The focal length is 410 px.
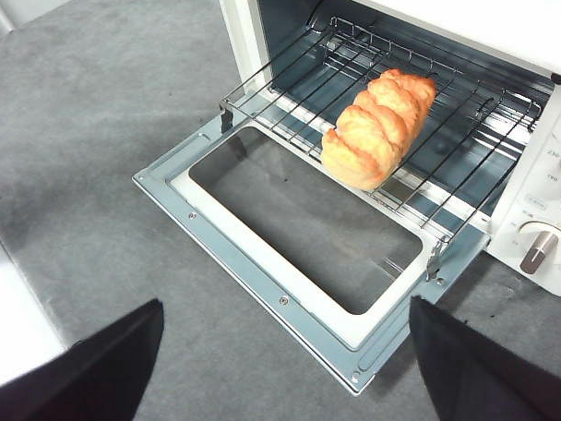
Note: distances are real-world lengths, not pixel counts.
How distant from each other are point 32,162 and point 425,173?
0.453 meters

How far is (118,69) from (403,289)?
19.42 inches

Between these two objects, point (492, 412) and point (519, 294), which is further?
point (519, 294)

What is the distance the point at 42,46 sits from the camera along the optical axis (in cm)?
65.0

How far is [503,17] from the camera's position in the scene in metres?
0.220

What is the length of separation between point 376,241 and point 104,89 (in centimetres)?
42.2

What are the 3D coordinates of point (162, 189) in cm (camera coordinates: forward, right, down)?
(40.0, -11.3, -2.0)

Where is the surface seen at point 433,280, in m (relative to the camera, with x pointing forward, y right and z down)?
(0.319, 0.117, 0.054)

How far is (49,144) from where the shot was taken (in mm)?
522

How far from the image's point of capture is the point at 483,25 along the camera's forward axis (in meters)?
0.218

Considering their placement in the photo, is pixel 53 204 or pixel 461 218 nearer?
pixel 461 218

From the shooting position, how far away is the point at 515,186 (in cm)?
27.1

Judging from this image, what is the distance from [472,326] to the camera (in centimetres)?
33.4

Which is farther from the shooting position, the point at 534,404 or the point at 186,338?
the point at 186,338

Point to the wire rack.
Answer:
(297, 76)

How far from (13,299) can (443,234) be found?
40.0cm

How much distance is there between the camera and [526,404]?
7.0 centimetres

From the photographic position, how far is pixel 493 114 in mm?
407
